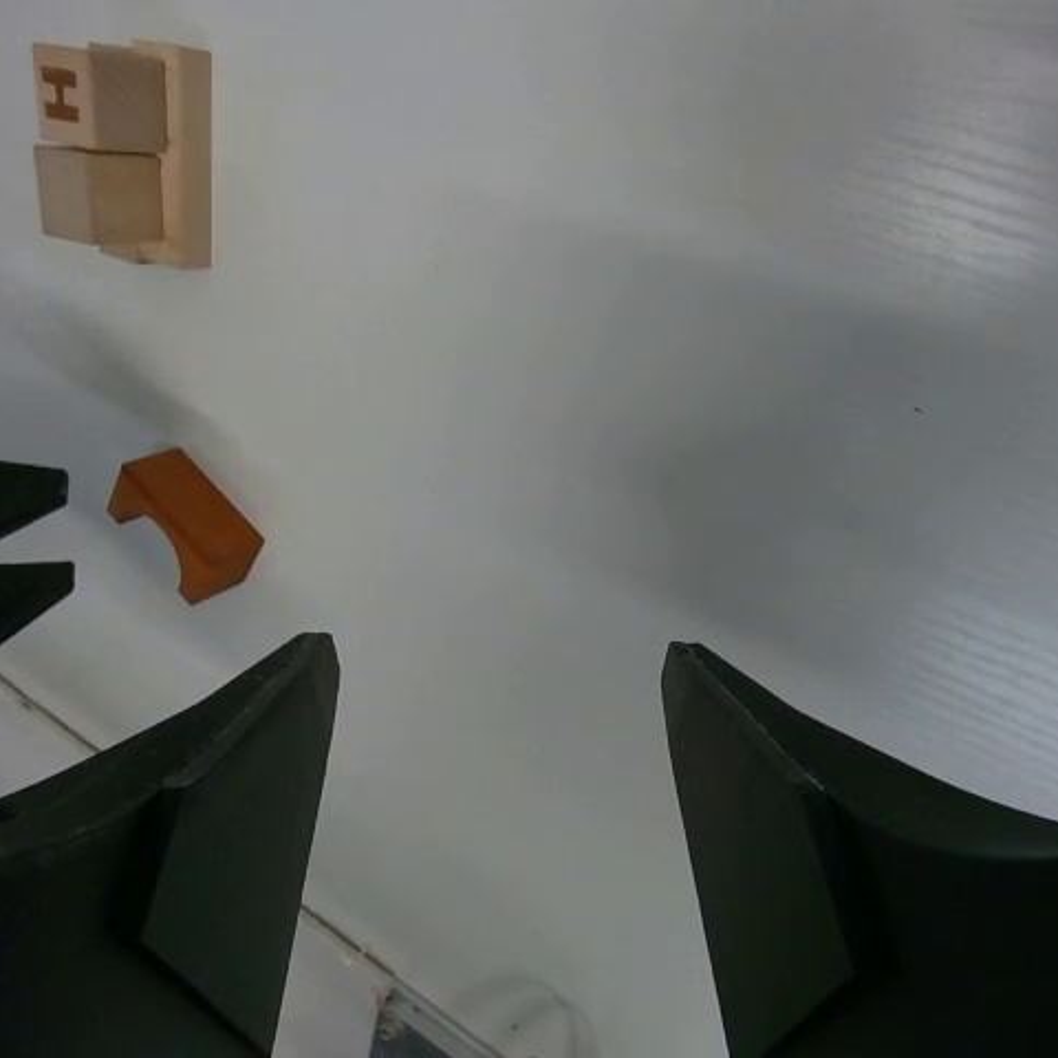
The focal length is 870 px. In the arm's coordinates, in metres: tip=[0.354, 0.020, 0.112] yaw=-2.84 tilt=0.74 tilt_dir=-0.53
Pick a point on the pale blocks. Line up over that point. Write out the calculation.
Pale blocks: pixel (115, 164)
Going straight down, the gripper lands at: (725, 487)
Gap right in the image ~ -0.210 m
Gap up in the image ~ 0.095 m
Image right, in the arm's axes = (cos(yaw), sin(yaw)) = (cos(-2.84), sin(-2.84)) = (-0.955, -0.297)
Image up, in the arm's axes = (-sin(yaw), cos(yaw)) = (0.297, -0.955)
Move = gap right * image right + gap up * image up = -0.210 * (-0.955, -0.297) + 0.095 * (0.297, -0.955) = (0.229, -0.028) m
Goal = tip + move = (0.354, 0.020) + (0.229, -0.028) = (0.583, -0.008) m
Length of the move = sqrt(0.229**2 + (-0.028)**2) = 0.231 m
Lined up before the move (within 0.02 m)? 0.231 >= 0.02, so no
